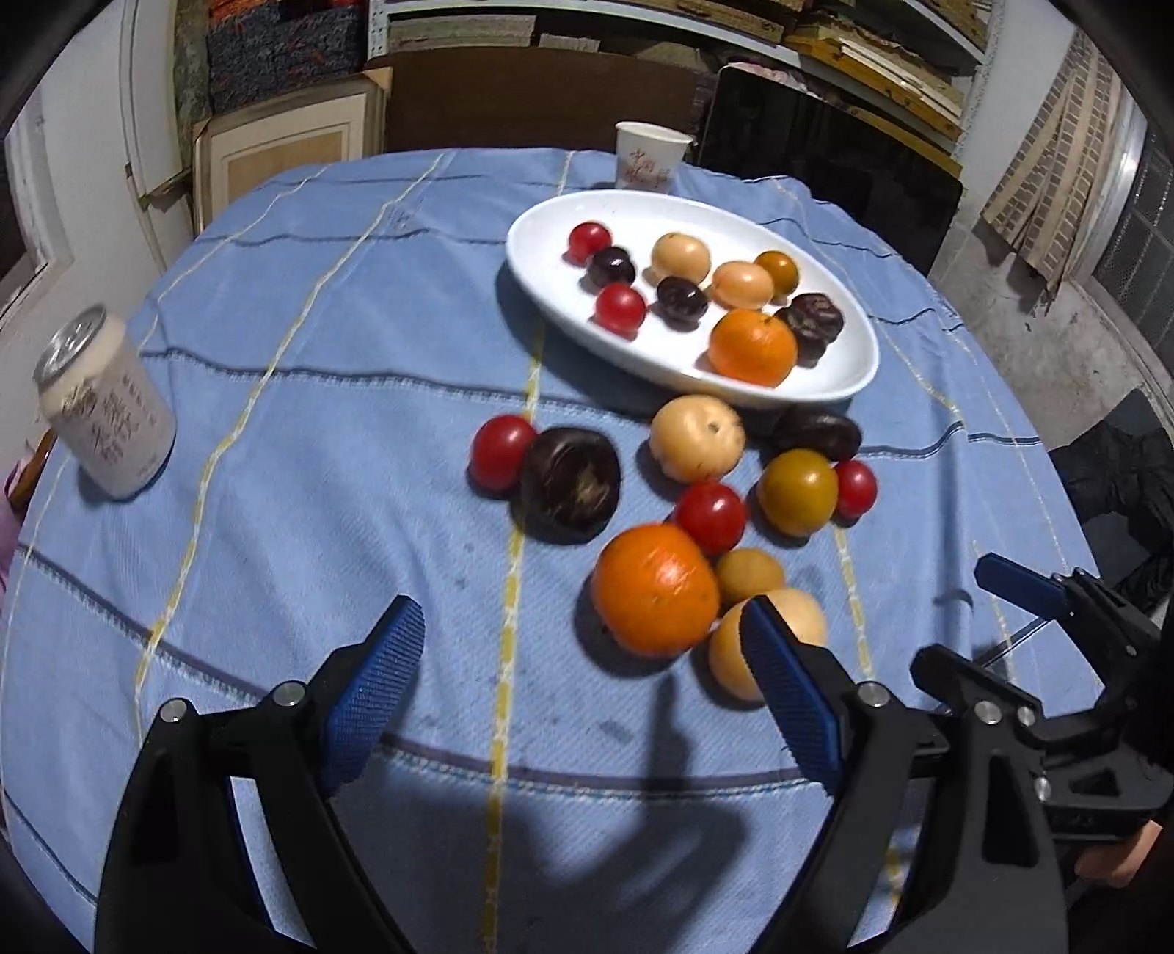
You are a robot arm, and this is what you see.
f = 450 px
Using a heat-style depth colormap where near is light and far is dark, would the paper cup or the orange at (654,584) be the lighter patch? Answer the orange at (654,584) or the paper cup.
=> The orange
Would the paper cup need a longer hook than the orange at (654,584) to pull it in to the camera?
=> Yes
